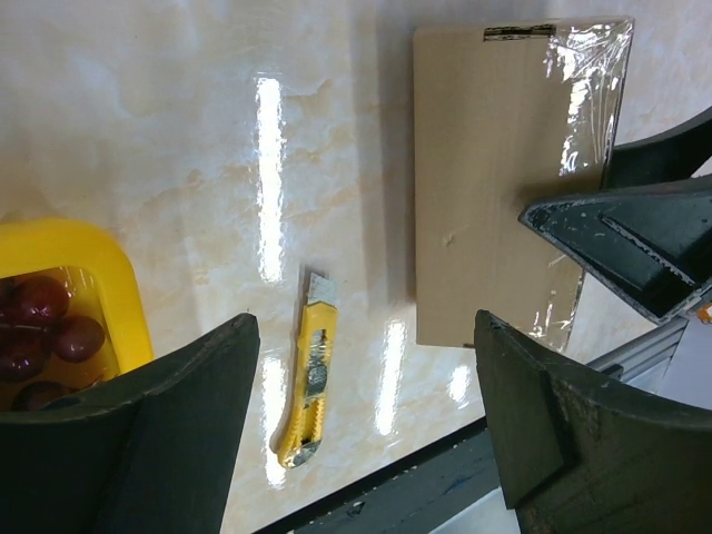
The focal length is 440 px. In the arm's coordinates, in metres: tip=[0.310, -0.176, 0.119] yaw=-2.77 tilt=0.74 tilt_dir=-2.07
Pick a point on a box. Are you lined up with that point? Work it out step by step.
Box: at (517, 100)
Where the gripper would land if it went straight down: (252, 237)
Error right in the picture ≈ 0.120 m
Error up in the picture ≈ 0.065 m
Picture right, in the arm's axes = (cos(yaw), sin(yaw)) = (cos(-2.77), sin(-2.77)) = (-0.932, -0.363)
Picture up, in the arm's axes = (-sin(yaw), cos(yaw)) = (0.363, -0.932)
Move = error right * picture right + error up * picture up = 0.120 * (-0.932, -0.363) + 0.065 * (0.363, -0.932) = (-0.088, -0.104) m
New position = tip + move = (0.310, -0.176) + (-0.088, -0.104) = (0.222, -0.280) m
Length of the move = sqrt((-0.088)^2 + (-0.104)^2) = 0.136 m
Lined up (within 0.02 m)? 0.136 >= 0.02, so no
